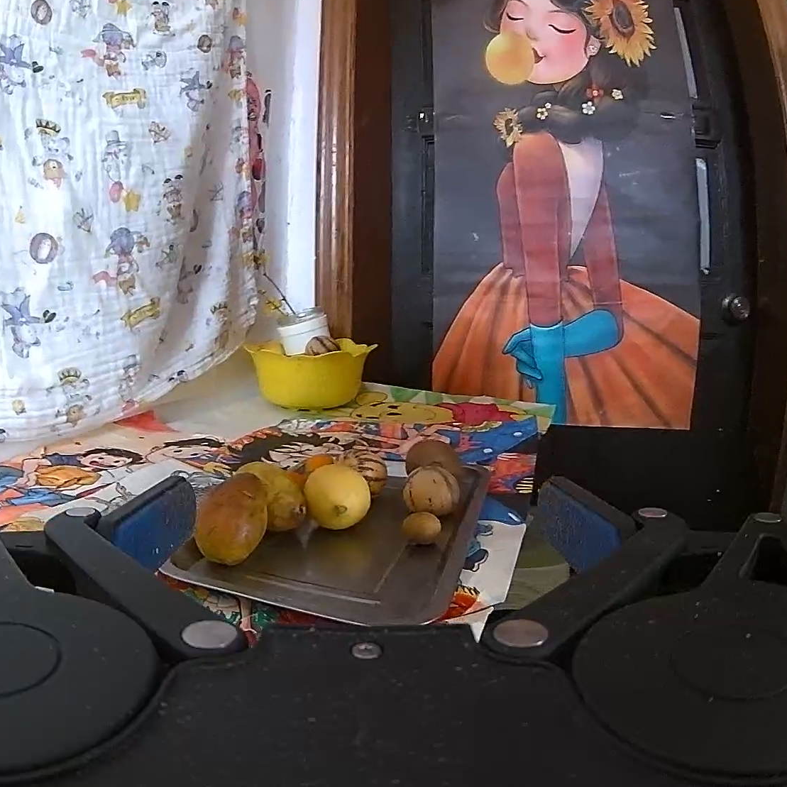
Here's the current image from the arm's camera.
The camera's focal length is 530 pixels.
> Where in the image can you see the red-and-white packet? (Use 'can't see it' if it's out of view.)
can't see it
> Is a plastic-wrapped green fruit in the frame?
no
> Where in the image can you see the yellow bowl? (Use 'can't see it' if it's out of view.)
x=307, y=376
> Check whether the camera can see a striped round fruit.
yes
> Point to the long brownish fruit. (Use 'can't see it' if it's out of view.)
x=231, y=518
